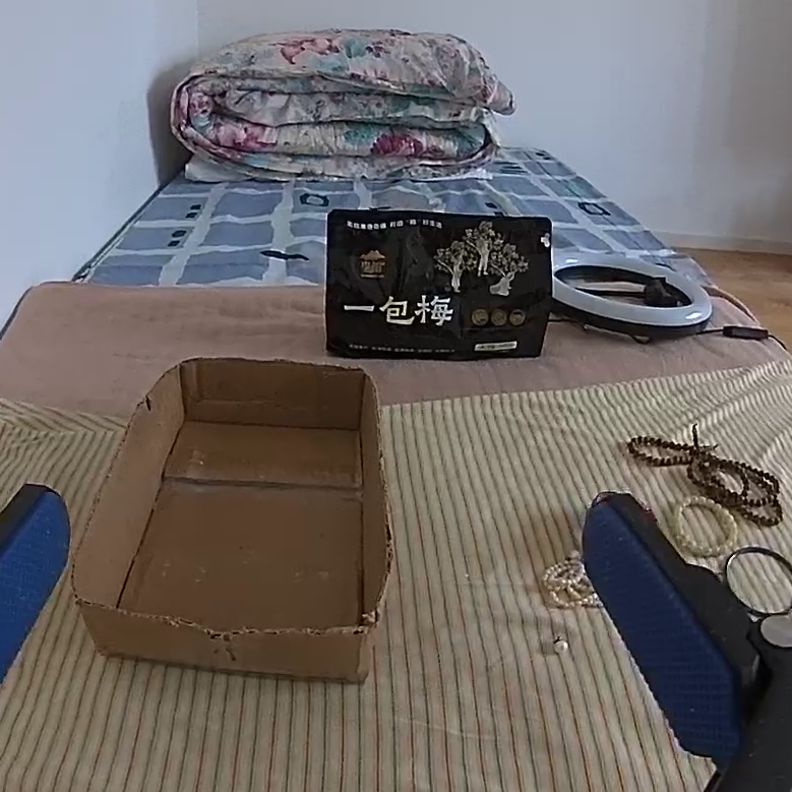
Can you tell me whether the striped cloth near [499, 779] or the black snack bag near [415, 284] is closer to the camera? That's the striped cloth.
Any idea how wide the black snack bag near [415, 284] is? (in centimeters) It measures about 14.8 cm.
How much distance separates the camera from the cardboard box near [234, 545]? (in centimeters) I'd estimate 41.1 cm.
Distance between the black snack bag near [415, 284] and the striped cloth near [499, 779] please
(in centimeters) About 46.8 cm, straight-line.
